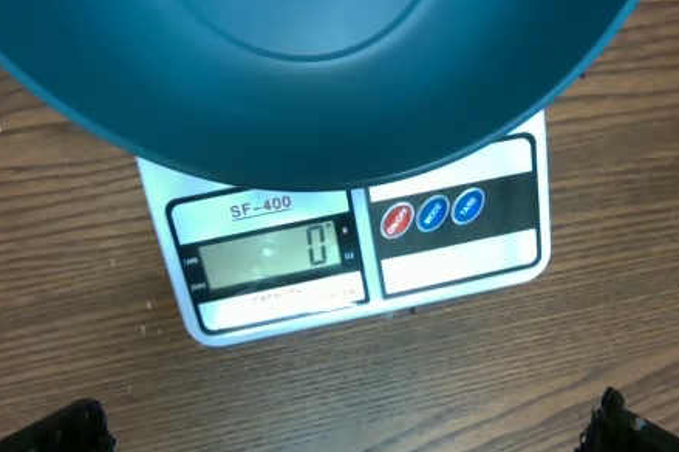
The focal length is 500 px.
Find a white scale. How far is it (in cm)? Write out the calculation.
Pixel: (288, 260)
Edges: (163, 255), (548, 210)
Span in the image = sqrt((548 - 163)^2 + (255 - 210)^2) = 388 px
Physical span: about 15.2 cm
Distance from the camera = focal length * physical span / span in the image = 500 * 15.2 / 388 = 19.6 cm
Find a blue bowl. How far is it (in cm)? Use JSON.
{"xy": [299, 81], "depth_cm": 17.1}
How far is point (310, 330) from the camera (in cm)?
22.0
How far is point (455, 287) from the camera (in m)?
0.208
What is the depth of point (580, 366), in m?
0.237
